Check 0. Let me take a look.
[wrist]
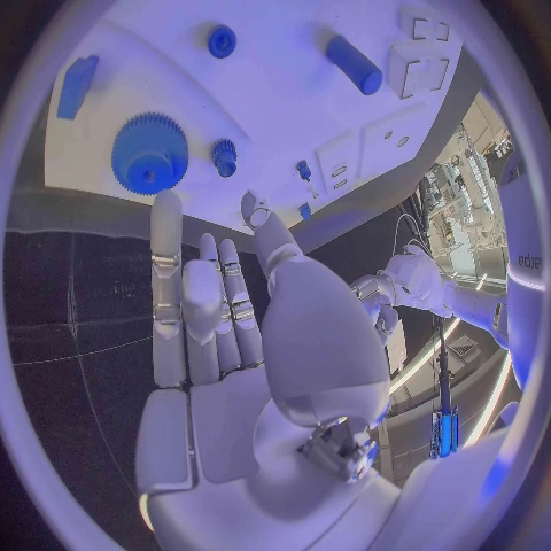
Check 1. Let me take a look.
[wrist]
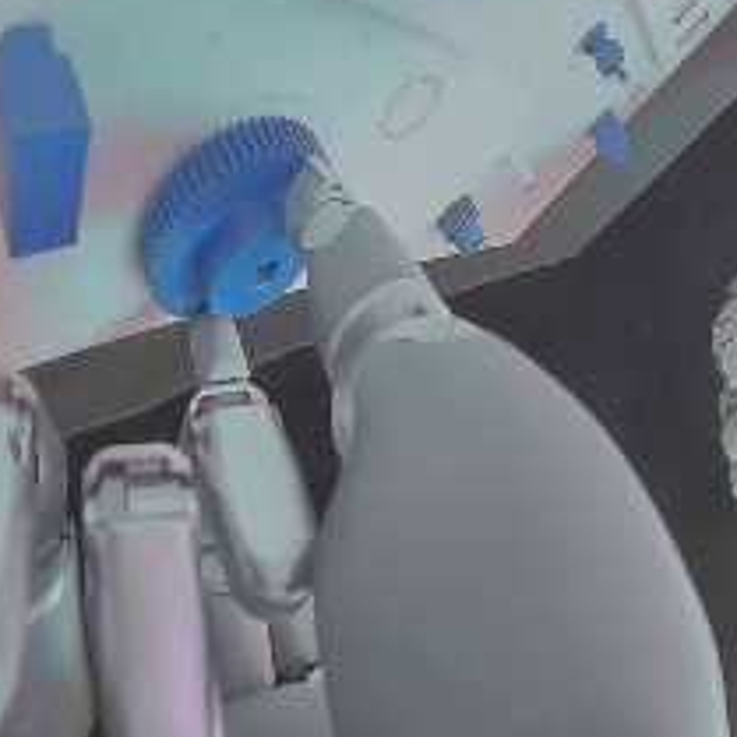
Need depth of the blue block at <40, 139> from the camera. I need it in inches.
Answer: 2.2 inches.
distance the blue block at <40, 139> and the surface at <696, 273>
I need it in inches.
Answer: 37.1 inches.
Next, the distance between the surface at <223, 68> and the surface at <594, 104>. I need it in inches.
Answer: 9.5 inches.
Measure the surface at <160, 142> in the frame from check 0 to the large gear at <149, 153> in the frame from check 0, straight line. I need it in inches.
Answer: 0.4 inches.
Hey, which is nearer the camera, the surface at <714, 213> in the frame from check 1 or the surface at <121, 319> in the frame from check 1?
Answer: The surface at <121, 319> in the frame from check 1.
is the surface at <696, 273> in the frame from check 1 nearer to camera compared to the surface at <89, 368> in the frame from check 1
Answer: No.
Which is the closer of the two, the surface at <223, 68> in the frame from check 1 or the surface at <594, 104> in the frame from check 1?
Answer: The surface at <223, 68> in the frame from check 1.
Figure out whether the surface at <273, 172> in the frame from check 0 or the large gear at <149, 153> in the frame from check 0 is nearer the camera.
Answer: The large gear at <149, 153> in the frame from check 0.
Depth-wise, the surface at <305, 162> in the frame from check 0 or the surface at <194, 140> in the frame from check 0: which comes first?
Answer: The surface at <194, 140> in the frame from check 0.
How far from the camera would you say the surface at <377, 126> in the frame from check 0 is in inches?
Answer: 5.2 inches.
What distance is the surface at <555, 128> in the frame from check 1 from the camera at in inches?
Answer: 9.8 inches.
